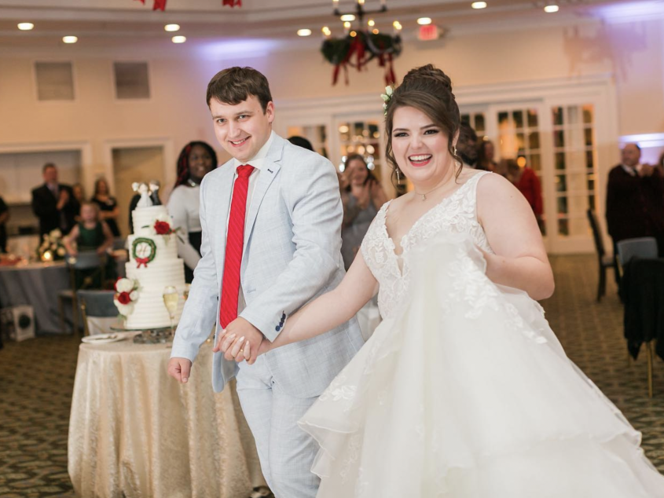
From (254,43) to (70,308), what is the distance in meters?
5.84

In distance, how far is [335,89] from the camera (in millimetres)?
13696

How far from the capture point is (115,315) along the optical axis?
5225 mm

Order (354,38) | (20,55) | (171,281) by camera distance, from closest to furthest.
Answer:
(171,281) < (354,38) < (20,55)

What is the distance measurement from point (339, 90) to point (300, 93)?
0.62m

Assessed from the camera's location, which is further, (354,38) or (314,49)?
(314,49)

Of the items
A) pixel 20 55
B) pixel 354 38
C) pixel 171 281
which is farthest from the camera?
pixel 20 55

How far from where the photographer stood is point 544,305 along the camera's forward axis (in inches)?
355

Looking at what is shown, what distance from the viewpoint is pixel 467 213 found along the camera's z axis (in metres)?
2.17

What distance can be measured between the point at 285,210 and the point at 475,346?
3.19 feet

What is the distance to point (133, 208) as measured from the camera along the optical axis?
5.71m

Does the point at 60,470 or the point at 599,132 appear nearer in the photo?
the point at 60,470

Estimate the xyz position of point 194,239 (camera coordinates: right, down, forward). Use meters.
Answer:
(-0.86, -0.06, 5.47)

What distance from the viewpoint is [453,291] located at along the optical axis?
1922 millimetres

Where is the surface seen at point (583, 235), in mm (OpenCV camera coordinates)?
(3880, -212, 13555)

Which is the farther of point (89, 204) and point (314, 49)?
point (314, 49)

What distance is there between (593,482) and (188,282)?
3.98 meters

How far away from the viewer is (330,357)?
268cm

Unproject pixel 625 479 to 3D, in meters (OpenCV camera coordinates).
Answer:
(0.62, 0.49, 1.85)

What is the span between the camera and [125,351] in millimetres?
3865

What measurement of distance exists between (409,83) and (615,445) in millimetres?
1016

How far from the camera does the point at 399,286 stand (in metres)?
2.28

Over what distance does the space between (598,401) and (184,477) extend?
244cm
